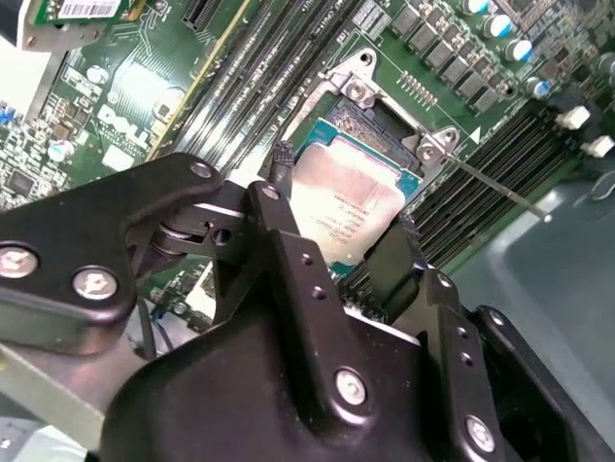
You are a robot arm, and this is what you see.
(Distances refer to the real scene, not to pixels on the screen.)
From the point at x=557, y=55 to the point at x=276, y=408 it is 19.1 centimetres.
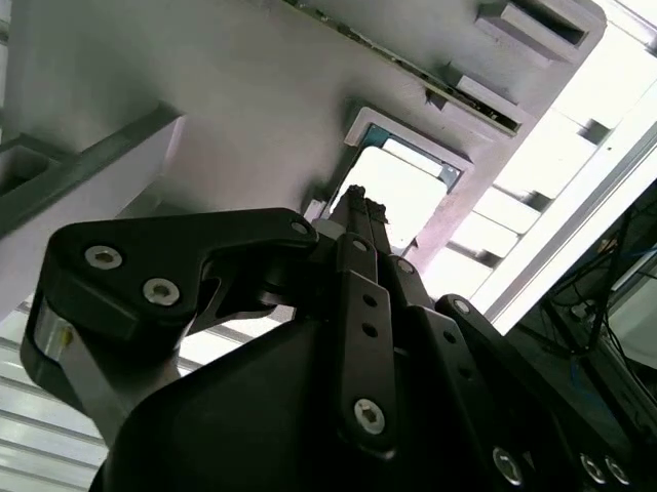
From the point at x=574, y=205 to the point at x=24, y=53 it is 26.7 centimetres.
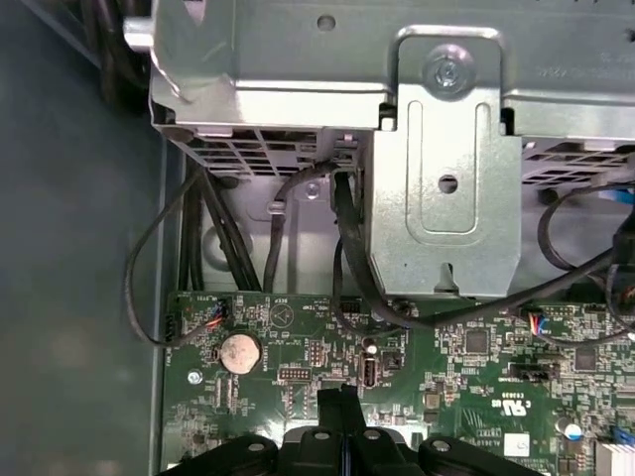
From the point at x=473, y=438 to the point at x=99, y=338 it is 18.5 centimetres.
